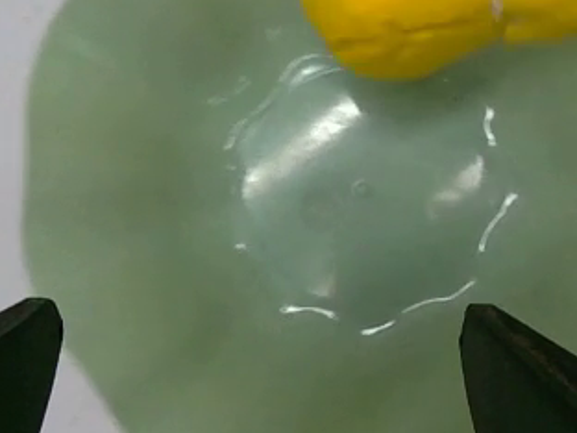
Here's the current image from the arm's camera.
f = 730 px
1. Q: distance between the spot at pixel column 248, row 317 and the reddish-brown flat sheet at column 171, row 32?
not visible
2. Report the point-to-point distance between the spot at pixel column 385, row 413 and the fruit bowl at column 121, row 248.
11.2 centimeters
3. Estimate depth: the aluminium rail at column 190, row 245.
not found
